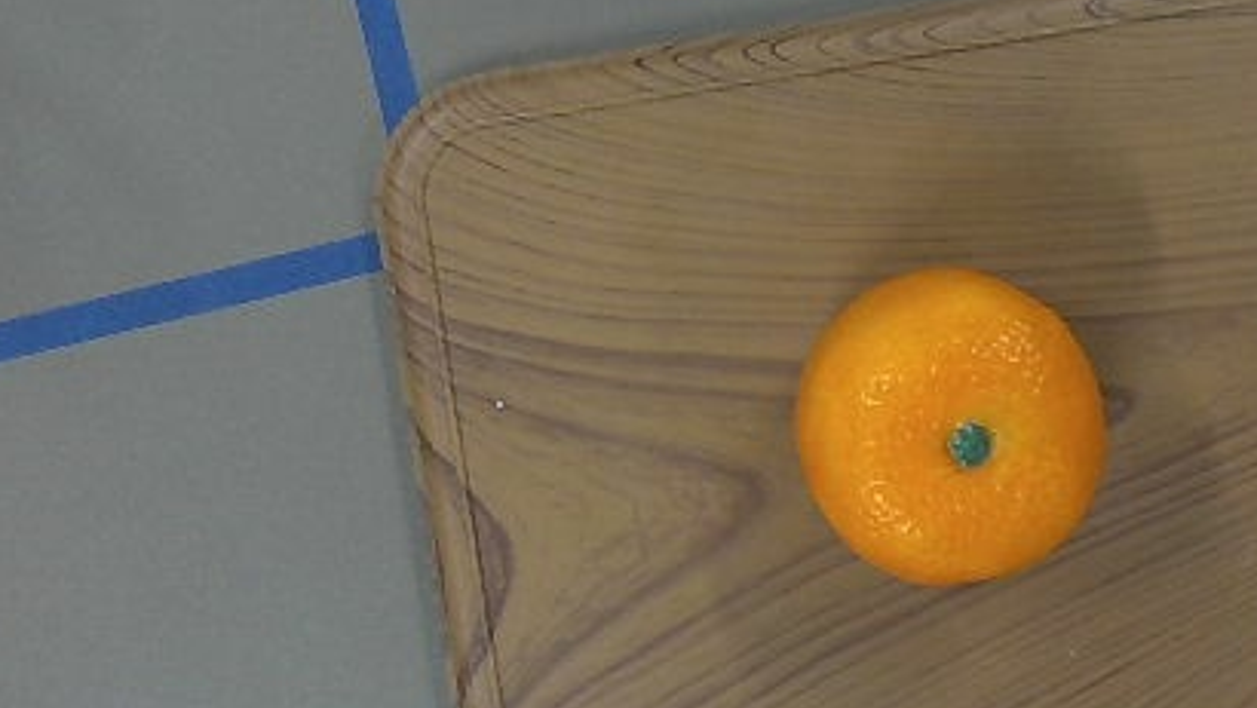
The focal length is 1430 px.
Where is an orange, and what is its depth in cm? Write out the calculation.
Pixel: (945, 415)
Edges: (900, 276), (1000, 575)
Span in the image = √((1000 - 900)² + (575 - 276)²) = 315 px
Actual span ≈ 6.8 cm
Distance = focal length · actual span / span in the image = 1430 · 6.8 / 315 = 30.9 cm
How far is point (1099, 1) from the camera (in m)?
0.36
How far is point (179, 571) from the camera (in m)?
0.36
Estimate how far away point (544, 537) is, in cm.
35.3
